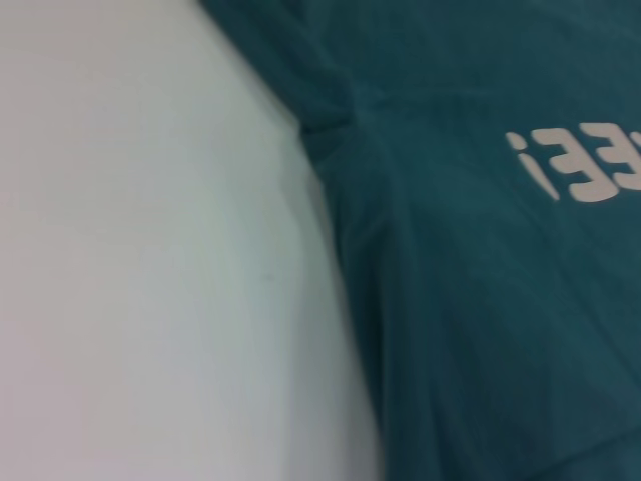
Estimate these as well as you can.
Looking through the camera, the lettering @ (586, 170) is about 13.5 inches away.
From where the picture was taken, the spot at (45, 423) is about 7.4 inches away.
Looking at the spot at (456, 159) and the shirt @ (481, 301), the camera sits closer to the shirt @ (481, 301).
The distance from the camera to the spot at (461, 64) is 14.5 inches.
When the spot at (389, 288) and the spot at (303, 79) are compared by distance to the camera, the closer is the spot at (389, 288).
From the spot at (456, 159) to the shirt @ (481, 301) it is 3.4 inches.
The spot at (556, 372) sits 9.6 inches from the camera.
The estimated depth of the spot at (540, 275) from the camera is 11.0 inches.
